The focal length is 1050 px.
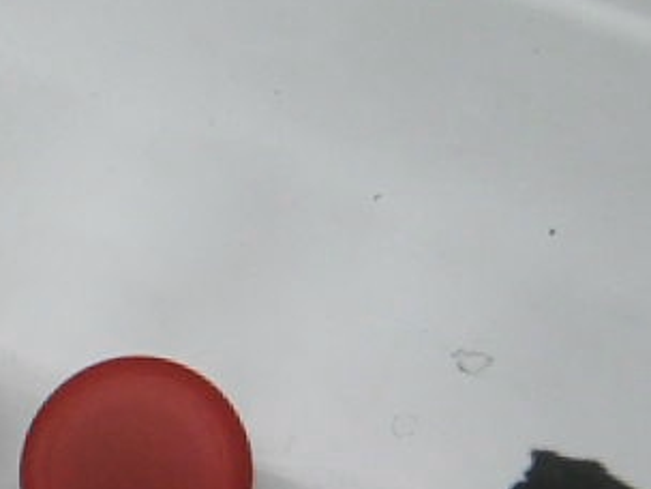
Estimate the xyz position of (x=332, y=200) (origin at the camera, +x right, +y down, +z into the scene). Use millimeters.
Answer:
(2, -11, 268)

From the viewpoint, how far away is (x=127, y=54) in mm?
274

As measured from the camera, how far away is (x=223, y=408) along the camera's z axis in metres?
0.174

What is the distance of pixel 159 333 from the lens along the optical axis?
0.822ft

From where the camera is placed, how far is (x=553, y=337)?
264 mm

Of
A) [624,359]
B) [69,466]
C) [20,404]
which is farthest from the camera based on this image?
[624,359]

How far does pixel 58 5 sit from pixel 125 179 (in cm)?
5.3

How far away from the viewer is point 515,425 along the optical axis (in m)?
0.256

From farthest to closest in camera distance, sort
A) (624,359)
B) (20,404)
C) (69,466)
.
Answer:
(624,359)
(20,404)
(69,466)

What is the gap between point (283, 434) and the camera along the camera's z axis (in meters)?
0.247

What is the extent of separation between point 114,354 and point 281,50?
0.305 ft

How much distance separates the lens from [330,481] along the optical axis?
0.245 metres

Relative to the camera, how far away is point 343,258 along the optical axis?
264mm

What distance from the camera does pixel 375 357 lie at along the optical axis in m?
0.257

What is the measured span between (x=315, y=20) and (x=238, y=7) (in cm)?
2.1

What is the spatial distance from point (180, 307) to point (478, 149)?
8.7 cm

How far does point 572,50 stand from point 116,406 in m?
0.175

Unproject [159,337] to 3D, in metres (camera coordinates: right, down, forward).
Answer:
(-0.040, 0.022, 0.250)

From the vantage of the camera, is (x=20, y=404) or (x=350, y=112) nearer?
(x=20, y=404)

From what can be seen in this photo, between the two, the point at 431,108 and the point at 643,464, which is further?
the point at 431,108

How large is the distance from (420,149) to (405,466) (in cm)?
8.1

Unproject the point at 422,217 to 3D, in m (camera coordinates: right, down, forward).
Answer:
(0.024, -0.007, 0.270)

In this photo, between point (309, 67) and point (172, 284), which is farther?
point (309, 67)
